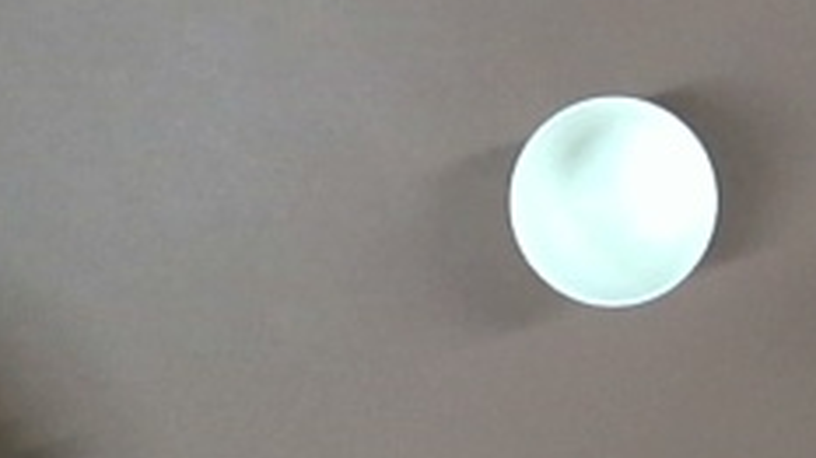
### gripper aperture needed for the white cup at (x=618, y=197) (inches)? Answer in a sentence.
It measures about 3.1 inches.

